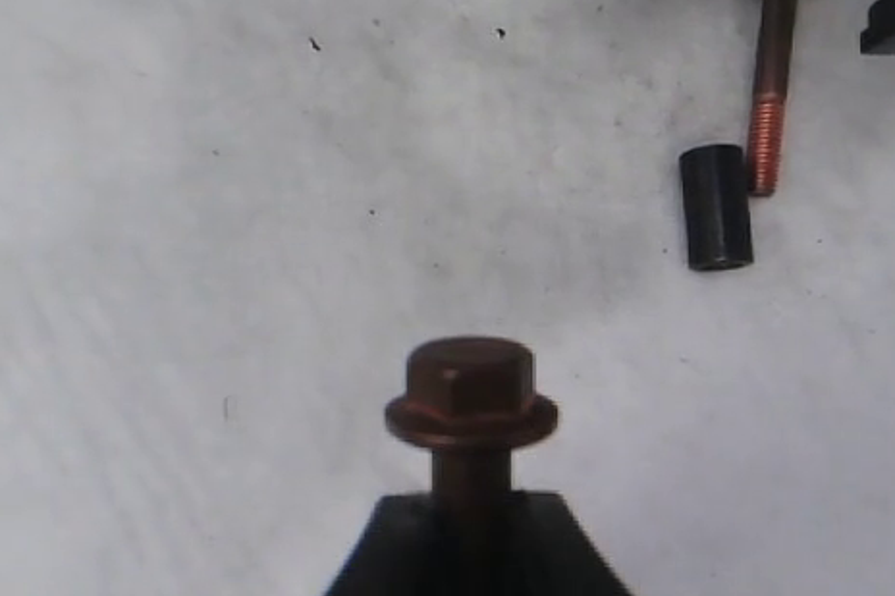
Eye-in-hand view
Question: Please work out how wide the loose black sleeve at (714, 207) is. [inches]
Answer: 0.7 in

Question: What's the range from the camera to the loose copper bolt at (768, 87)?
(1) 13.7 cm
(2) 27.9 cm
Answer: (2)

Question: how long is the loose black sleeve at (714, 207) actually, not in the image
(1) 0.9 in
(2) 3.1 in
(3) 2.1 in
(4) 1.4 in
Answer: (4)

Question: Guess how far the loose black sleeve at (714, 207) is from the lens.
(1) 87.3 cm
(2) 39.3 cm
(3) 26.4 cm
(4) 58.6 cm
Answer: (3)

